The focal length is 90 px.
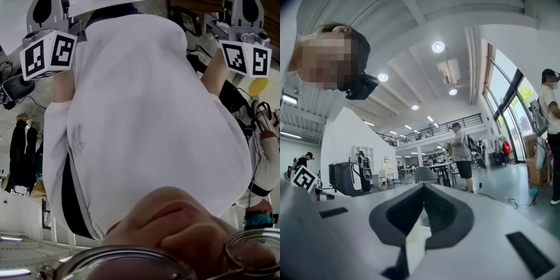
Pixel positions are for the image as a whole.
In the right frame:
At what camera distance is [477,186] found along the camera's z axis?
1832 mm

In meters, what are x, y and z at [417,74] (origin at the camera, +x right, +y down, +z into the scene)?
(-0.188, -4.250, 4.883)

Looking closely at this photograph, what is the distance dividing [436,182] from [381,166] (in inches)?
147.04

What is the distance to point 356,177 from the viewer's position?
2.21m

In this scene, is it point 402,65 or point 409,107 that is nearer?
point 402,65

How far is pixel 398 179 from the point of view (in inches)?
187.17

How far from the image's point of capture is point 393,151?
5.76m

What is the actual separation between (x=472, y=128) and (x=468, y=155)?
4.67 m

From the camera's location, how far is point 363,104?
661.6cm

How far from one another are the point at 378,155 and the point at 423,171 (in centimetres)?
379.2

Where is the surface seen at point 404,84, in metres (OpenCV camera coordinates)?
(-1.183, -3.994, 5.620)

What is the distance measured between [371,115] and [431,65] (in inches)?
283.21

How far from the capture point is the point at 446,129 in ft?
21.27

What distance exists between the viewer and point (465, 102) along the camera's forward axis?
6130mm

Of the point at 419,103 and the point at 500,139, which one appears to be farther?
the point at 419,103

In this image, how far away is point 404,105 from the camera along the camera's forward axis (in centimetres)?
787.5

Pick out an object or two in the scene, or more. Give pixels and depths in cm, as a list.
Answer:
- standing person (462,157): 175.2 cm

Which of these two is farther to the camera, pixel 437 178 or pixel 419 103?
pixel 419 103
